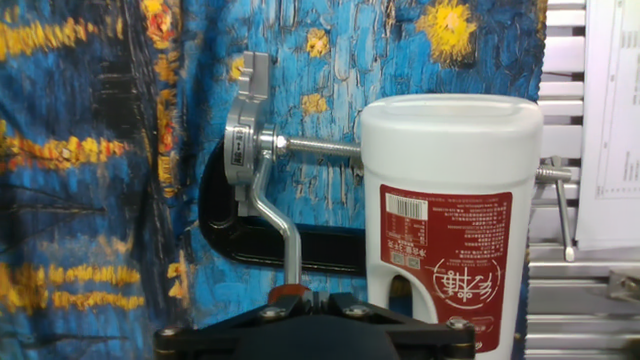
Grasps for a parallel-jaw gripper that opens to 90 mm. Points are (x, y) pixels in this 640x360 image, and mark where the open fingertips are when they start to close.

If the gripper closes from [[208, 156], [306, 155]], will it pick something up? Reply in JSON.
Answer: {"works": true}

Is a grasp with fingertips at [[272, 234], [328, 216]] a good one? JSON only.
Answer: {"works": false, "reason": "off_balance"}

